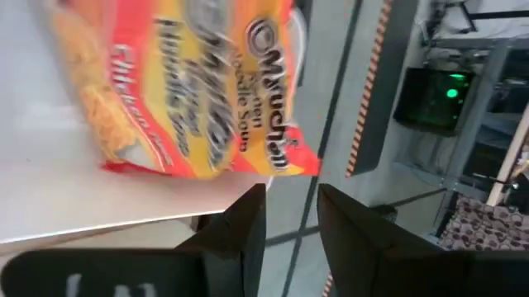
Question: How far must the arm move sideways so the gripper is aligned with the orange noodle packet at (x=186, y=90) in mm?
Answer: It's 53 mm to the left.

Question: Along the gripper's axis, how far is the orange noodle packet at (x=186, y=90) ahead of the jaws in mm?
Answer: Approximately 47 mm.

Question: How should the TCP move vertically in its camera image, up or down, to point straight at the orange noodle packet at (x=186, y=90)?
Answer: Up, in the camera frame.

